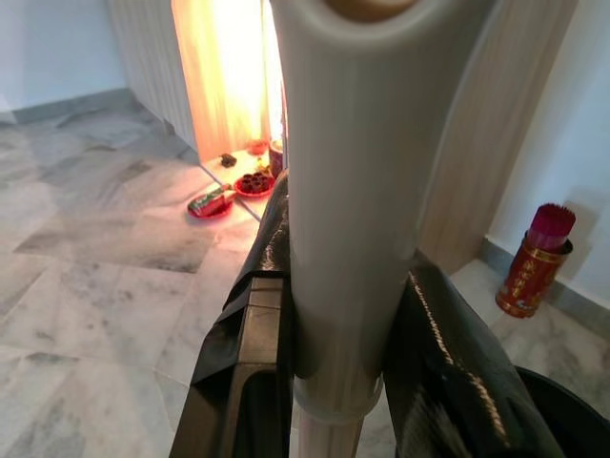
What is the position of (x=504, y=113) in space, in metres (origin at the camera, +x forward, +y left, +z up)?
(0.806, -0.404, 0.241)

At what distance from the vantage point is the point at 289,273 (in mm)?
70

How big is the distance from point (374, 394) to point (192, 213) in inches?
50.96

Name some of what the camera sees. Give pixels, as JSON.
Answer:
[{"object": "broom", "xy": [349, 191]}]

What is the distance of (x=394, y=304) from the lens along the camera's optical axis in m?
0.068

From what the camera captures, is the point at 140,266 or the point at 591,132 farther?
the point at 140,266

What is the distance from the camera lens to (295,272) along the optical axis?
0.066m

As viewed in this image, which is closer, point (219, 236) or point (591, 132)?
point (591, 132)

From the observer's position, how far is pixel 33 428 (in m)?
0.800

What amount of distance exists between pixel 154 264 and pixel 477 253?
961 mm

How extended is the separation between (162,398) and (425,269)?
919 mm

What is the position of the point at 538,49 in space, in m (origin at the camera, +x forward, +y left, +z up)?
(0.764, -0.448, 0.354)

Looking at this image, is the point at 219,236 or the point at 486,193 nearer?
the point at 486,193

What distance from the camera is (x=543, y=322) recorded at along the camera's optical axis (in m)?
0.987

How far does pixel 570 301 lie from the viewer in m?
0.987

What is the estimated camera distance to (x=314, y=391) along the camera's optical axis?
0.085 meters

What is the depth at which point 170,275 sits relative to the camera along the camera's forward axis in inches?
43.66

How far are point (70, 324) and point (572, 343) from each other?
1.248 m
